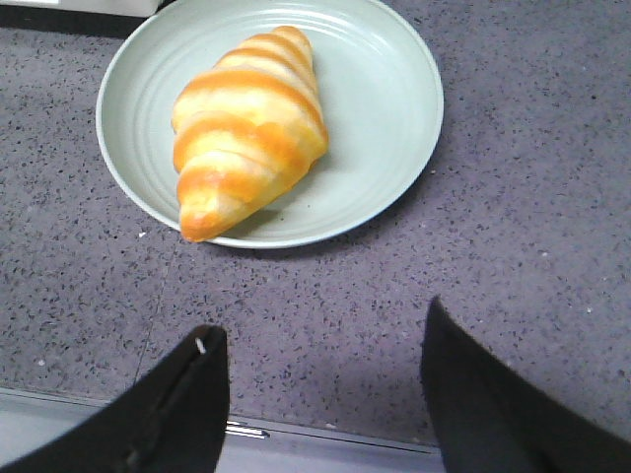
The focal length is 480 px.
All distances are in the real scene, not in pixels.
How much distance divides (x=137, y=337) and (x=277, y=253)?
0.273ft

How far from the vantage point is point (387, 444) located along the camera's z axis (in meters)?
0.224

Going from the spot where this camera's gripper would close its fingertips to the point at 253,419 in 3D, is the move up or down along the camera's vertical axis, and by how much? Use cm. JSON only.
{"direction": "down", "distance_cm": 5.9}

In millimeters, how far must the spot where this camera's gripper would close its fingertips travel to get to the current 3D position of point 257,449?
132

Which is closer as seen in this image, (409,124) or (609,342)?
(609,342)

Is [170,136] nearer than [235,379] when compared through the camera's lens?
No

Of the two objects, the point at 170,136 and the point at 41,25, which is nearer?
the point at 170,136

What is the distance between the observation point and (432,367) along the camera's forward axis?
106mm

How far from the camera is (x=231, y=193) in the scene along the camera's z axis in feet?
0.751

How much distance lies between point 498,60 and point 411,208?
131 mm

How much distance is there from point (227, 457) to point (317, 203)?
0.448 feet

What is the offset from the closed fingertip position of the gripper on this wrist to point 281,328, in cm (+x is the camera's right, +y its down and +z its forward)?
(-1.9, 2.1, 13.2)

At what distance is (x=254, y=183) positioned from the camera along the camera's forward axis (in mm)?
233

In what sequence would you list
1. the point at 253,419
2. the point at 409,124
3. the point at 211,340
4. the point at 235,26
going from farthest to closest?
the point at 235,26 → the point at 409,124 → the point at 253,419 → the point at 211,340

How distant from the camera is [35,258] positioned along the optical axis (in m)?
0.269

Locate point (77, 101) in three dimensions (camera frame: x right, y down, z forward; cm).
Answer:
(-15.3, -8.1, 32.0)

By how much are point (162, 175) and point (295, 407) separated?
14.8 cm

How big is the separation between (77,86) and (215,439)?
0.963ft

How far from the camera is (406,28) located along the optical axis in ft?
0.998

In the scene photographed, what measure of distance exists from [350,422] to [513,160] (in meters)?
0.178

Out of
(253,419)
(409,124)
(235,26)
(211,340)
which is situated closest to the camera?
(211,340)

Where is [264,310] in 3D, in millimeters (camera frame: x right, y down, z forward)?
(-25, 45, 253)

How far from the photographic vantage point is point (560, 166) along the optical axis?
28.9 cm

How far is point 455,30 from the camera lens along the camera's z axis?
0.342 meters

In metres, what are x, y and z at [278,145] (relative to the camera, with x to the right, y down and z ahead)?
(-0.017, -0.039, 0.238)

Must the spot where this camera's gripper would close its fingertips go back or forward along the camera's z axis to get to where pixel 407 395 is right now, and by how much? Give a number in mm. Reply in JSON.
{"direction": "forward", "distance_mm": 116}

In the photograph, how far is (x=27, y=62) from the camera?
33.6 cm
